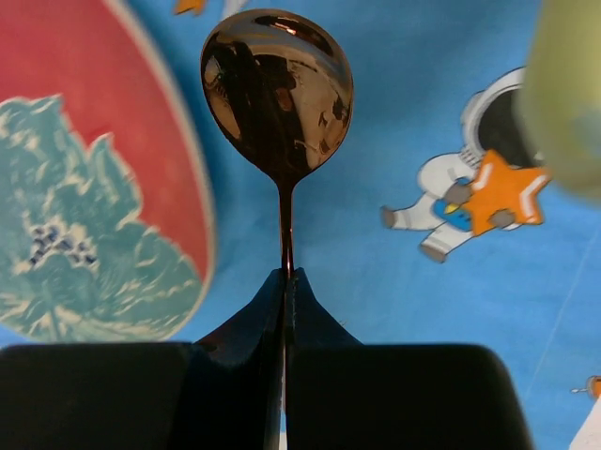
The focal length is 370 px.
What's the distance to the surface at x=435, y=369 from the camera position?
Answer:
I'd estimate 0.032 m.
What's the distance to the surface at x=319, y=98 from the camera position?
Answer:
I'd estimate 0.100 m.
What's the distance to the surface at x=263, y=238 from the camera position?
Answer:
I'd estimate 0.168 m.
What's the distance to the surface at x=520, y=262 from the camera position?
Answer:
I'd estimate 0.143 m.
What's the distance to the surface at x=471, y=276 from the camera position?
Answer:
I'd estimate 0.152 m.
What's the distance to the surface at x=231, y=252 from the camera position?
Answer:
I'd estimate 0.177 m.
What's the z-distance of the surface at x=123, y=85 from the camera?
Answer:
About 0.130 m from the camera.
